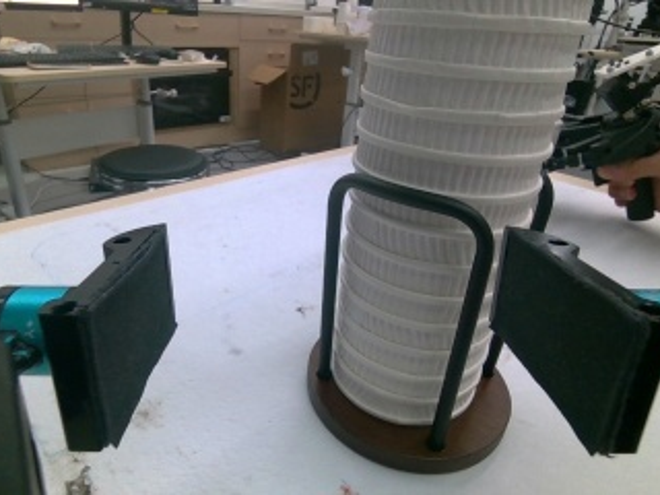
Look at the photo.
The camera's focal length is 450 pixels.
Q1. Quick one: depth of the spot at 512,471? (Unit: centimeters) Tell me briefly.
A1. The spot at 512,471 is at a depth of 21.2 cm.

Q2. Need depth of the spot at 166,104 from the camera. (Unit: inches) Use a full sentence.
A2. Along the camera's viewing axis, the spot at 166,104 is 98.1 in out.

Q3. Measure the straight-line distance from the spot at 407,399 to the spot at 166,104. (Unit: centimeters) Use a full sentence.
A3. The segment joining the spot at 407,399 and the spot at 166,104 has a length of 264.2 cm.

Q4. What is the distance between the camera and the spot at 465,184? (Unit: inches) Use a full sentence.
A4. The spot at 465,184 has a depth from the camera of 6.4 in.

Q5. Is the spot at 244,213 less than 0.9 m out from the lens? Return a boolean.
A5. True

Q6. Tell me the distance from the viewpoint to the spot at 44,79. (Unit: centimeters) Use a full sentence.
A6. From where the picture was taken, the spot at 44,79 is about 118.3 cm away.

